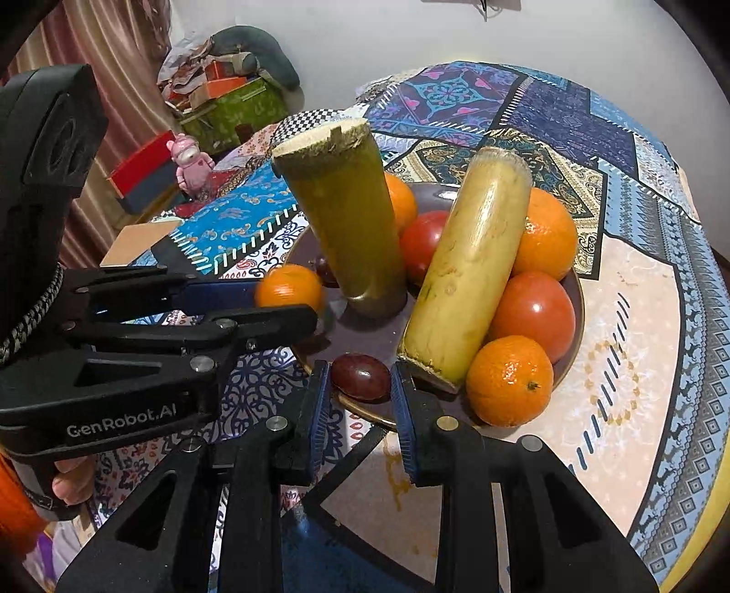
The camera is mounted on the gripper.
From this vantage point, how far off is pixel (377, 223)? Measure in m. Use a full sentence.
The depth at pixel (377, 223) is 0.110 m.

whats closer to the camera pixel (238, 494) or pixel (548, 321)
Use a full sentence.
Out of pixel (238, 494) and pixel (548, 321), closest to the camera is pixel (238, 494).

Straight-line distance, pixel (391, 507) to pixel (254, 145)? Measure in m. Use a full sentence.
The straight-line distance between pixel (391, 507) and pixel (254, 145) is 1.034 m.

